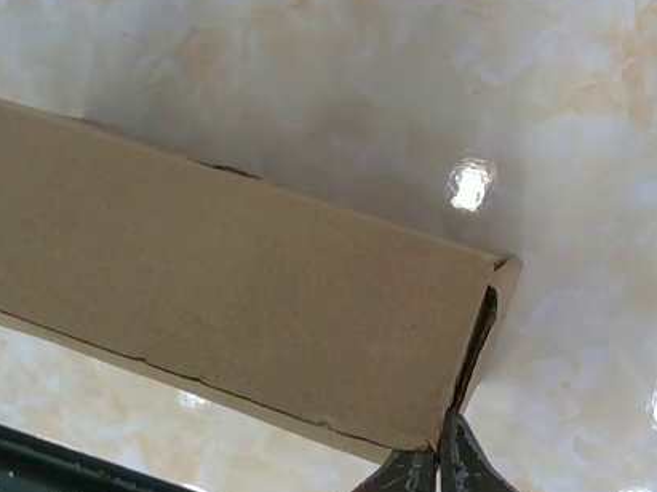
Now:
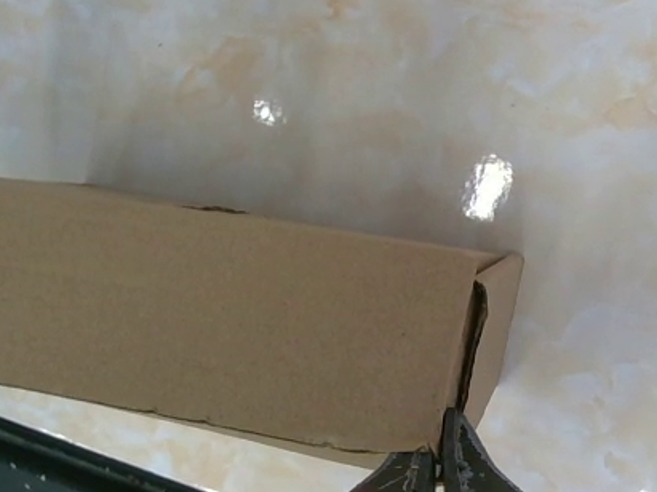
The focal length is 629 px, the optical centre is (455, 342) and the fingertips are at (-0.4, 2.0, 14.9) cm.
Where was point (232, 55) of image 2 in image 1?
[198, 43]
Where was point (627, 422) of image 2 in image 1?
[594, 406]
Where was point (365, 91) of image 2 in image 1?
[331, 79]
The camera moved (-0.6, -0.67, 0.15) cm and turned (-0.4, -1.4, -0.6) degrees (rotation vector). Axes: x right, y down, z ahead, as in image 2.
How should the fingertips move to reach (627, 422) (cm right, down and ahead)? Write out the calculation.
Match in image 1: (594, 406)
Lens distortion: small
With the camera's turn undone = (594, 406) rotated by (0.4, 1.4, 0.6) degrees = (609, 403)
Disparity in y = 403 - 422 = -19 px
Pixels from centre = 403 - 342 = 61 px
Depth = (focal length × move down - pixels from centre × move ahead) / disparity = (629 × (-0.67) - 61 × 0.15) / (-19) = (-421.43 - 9.15) / (-19) = -430.58 / (-19) = 22.7 cm
Right of the camera = (x - centre x) × depth / focal length = (627 - 455) × 22.7 / 629 = 6.2 cm
Down from the camera = (y - centre y) × depth / focal length = (422 - 342) × 22.7 / 629 = 2.9 cm
Offset = (right, down, depth) - fingertips = (6.2, 2.9, 22.7) - (-0.4, 2.0, 14.9) = (6.6, 0.9, 7.8) cm
Between the fingers? no
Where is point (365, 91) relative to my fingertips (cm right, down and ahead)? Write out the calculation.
Match in image 1: (331, 79)
Lens distortion: small
With the camera's turn undone = (331, 79) rotated by (0.4, 1.4, 0.6) degrees = (349, 74)
Disparity in y = 74 - 91 = -17 px
Pixels from centre = 74 - 342 = -268 px
Depth = (focal length × move down - pixels from centre × move ahead) / disparity = (629 × (-0.67) - (-268) × 0.15) / (-17) = (-421.43 - (-40.2)) / (-17) = -381.23 / (-17) = 22.4 cm
Right of the camera = (x - centre x) × depth / focal length = (365 - 455) × 22.4 / 629 = -3.2 cm
Down from the camera = (y - centre y) × depth / focal length = (91 - 342) × 22.4 / 629 = -8.9 cm
Offset = (right, down, depth) - fingertips = (-3.2, -8.9, 22.4) - (-0.4, 2.0, 14.9) = (-2.8, -10.9, 7.5) cm
Between the fingers? no
